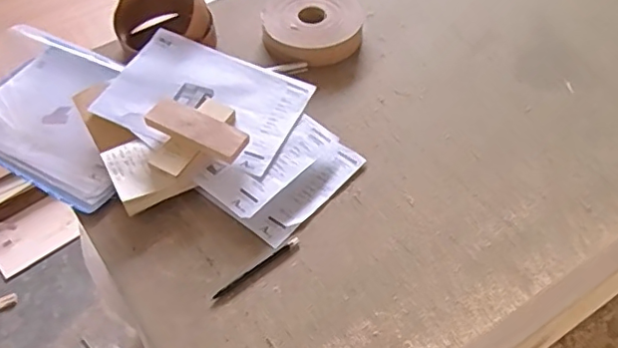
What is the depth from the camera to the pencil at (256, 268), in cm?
73.6
